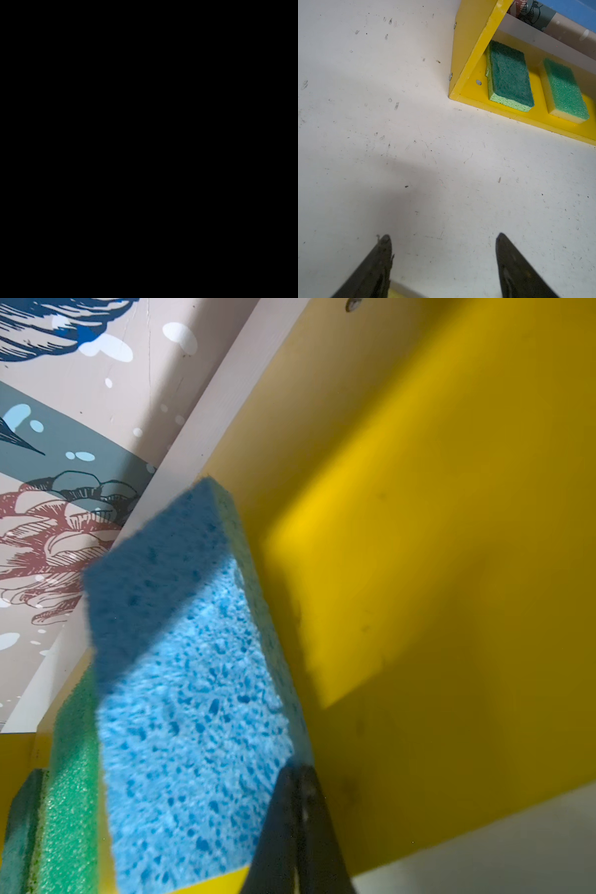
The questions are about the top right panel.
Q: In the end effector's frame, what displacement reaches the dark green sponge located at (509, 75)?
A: 10 centimeters right, 6 centimeters up and 22 centimeters forward to reach the dark green sponge located at (509, 75).
